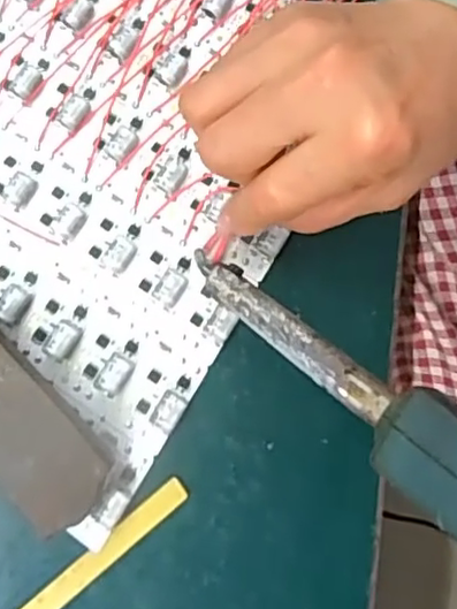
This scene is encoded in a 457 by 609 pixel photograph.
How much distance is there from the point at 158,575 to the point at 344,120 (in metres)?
0.190

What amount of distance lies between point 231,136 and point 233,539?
0.524ft

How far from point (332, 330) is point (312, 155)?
0.100 meters

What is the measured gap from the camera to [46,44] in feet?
0.943

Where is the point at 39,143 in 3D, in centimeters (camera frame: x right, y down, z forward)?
(-8.3, -7.1, 28.7)

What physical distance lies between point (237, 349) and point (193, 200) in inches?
2.51

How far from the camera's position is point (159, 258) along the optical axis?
29.2 cm

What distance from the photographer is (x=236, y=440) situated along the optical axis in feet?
0.973

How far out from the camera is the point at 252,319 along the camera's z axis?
0.246m

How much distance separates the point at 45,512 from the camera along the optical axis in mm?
266

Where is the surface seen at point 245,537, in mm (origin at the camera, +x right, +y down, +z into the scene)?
(5, 85, 298)

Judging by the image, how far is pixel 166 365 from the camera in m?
0.293

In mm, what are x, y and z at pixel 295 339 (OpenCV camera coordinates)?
(21, 9, 237)

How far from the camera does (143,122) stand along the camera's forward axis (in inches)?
11.45

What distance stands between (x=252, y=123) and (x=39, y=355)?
0.136 meters

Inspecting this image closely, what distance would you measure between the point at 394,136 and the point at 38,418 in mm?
162

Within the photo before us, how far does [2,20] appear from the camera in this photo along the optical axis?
0.938ft

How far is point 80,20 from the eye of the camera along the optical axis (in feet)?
0.924
